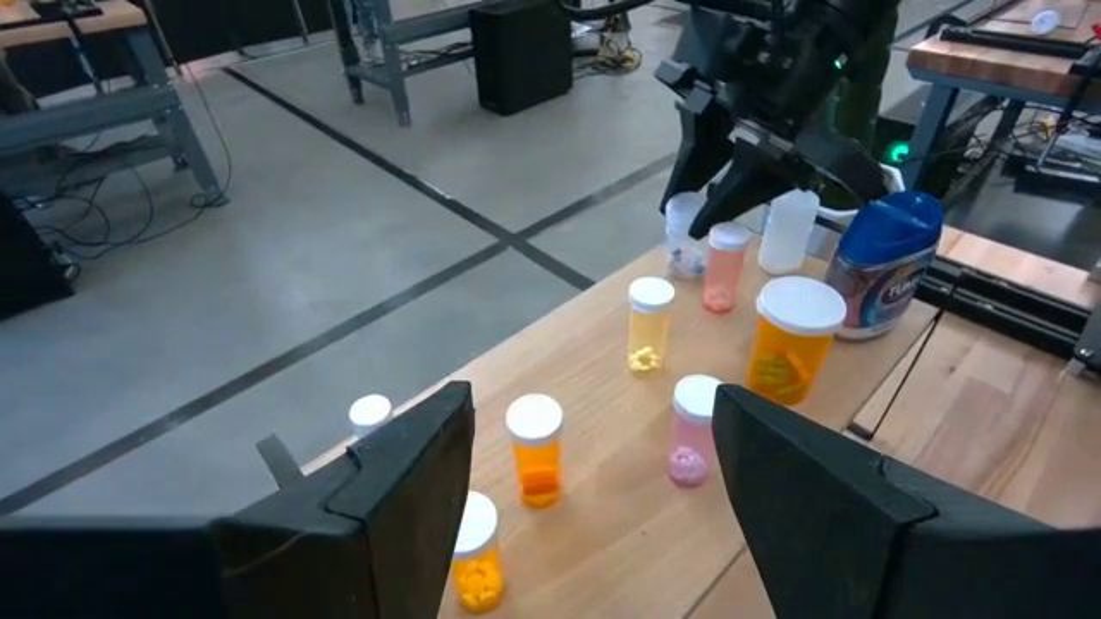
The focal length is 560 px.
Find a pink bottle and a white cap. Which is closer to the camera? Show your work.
Pink bottle: at (728, 239), depth ≈ 37.0 cm
White cap: at (800, 303), depth ≈ 30.9 cm
Depths: 30.9 < 37.0
Closer to the camera: white cap
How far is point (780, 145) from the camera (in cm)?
33.5
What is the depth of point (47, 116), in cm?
208.4
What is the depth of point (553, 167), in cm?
284.1
